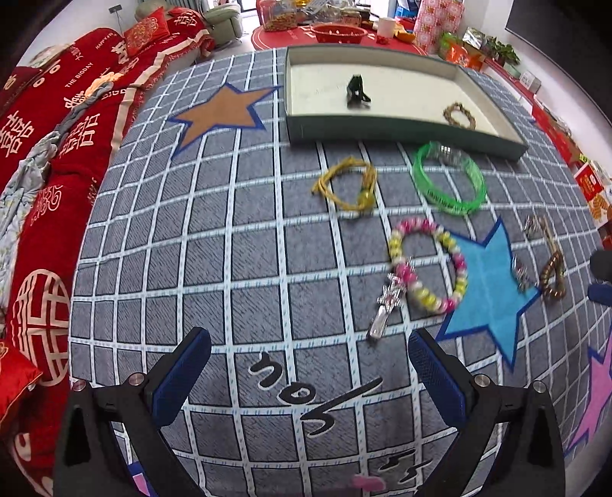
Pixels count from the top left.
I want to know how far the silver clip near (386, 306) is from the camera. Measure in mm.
The distance between the lens and the silver clip near (386, 306) is 140 millimeters.

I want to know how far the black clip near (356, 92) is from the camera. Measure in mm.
The distance between the lens and the black clip near (356, 92) is 201 millimeters.

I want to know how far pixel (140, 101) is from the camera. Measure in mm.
The distance between the lens and pixel (140, 101) is 652 millimeters.

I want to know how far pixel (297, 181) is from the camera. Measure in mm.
The distance between the lens and pixel (297, 181) is 181 millimeters.

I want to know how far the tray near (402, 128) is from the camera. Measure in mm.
The distance between the lens and the tray near (402, 128) is 174 millimeters.

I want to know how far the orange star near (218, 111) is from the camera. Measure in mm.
The distance between the lens and the orange star near (218, 111) is 226 millimeters.

